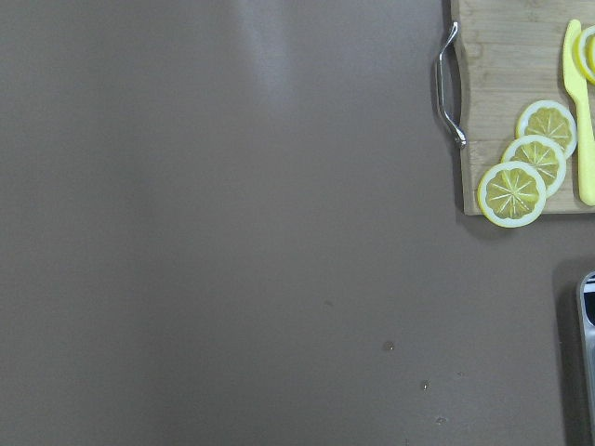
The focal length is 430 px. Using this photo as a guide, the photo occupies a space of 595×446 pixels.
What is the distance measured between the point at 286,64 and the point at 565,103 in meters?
0.255

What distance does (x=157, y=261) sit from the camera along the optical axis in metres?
0.357

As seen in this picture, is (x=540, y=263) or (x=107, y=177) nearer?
(x=107, y=177)

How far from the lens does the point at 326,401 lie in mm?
363

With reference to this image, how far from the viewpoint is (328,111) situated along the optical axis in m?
0.384

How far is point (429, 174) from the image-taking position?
38.9cm

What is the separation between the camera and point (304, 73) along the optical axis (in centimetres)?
38.5

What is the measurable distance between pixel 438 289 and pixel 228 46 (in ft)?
0.925

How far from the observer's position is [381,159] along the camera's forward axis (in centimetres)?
38.6

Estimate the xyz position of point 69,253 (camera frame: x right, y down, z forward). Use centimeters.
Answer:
(-18.5, 2.2, 35.0)

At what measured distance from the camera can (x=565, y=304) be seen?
1.291 ft

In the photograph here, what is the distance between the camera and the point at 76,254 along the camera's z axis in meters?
0.351

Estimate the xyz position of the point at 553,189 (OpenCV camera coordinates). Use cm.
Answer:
(22.4, -3.2, 37.8)

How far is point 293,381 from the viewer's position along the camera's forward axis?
0.361 m

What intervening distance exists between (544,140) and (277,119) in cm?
23.5

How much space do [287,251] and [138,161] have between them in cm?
14.6

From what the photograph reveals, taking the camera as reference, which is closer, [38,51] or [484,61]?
[38,51]

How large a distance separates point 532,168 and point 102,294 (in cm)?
37.6

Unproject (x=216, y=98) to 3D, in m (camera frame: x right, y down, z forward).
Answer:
(-0.071, -0.110, 0.374)

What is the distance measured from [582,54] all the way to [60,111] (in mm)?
458
